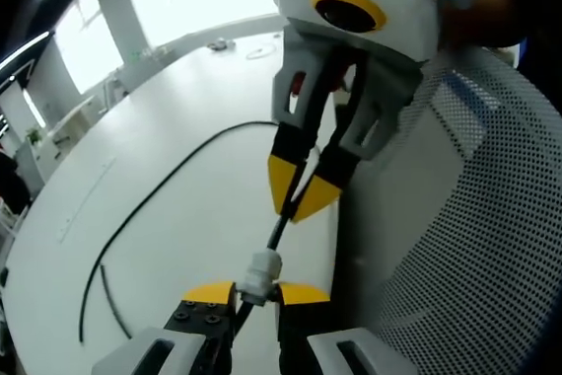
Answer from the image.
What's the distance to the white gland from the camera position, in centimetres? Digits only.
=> 10.7
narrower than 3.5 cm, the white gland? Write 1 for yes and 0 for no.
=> 1
